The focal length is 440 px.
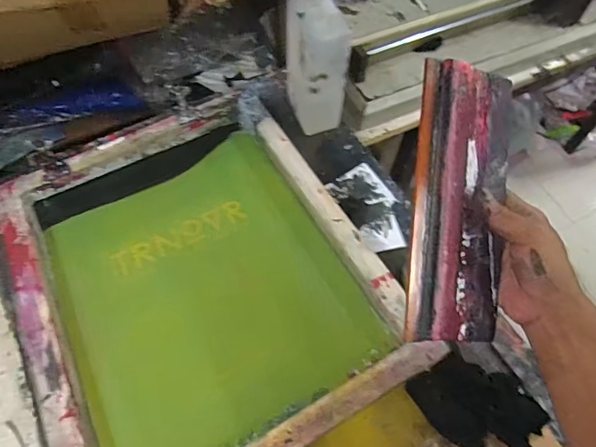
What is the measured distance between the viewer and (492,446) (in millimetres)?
515

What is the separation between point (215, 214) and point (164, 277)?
116mm

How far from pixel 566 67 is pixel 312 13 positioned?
0.637 m

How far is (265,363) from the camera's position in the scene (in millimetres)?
550

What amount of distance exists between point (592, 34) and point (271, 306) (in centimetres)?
86.4

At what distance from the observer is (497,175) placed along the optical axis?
394 millimetres

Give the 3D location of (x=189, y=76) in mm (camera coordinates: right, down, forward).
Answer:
(-219, -296, 879)

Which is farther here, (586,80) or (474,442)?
(586,80)

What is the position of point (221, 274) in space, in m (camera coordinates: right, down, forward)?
(-0.104, 0.068, 0.591)

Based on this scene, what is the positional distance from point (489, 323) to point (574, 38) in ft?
2.559

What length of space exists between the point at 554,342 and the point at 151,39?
821mm

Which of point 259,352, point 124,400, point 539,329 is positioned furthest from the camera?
point 259,352

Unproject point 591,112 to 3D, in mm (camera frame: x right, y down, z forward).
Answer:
(874, -331, 1304)

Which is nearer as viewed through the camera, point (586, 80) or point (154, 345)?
point (154, 345)

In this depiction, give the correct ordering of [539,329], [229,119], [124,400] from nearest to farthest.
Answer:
1. [539,329]
2. [124,400]
3. [229,119]

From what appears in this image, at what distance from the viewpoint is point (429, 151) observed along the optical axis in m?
0.374

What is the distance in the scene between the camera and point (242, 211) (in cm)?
63.3

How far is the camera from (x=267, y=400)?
53.3cm

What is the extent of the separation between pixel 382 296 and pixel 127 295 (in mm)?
323

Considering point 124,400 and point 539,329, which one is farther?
point 124,400

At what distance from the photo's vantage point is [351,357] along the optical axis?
541 millimetres

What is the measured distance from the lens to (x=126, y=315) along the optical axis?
0.551 metres

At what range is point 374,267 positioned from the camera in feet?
1.770
